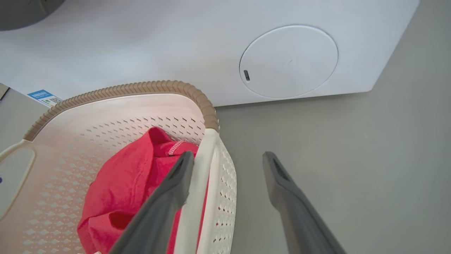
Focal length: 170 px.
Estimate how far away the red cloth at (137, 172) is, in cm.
19.0
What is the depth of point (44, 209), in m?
0.219
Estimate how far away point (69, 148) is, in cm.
24.5
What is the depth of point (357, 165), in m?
0.197
